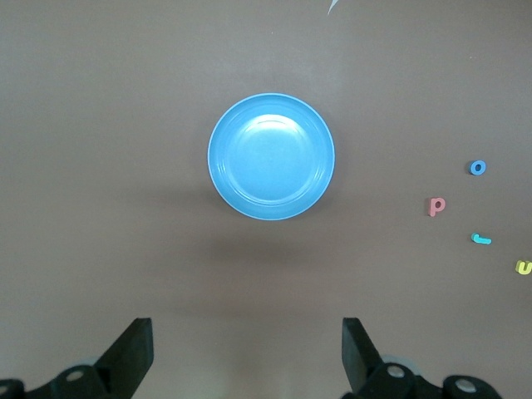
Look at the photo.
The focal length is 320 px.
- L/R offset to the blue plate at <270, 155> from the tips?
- 1.3 cm to the right.
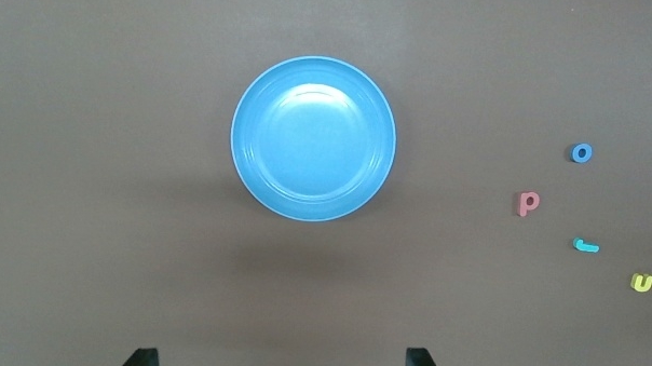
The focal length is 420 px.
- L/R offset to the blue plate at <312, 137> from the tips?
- 1.3 cm to the right.
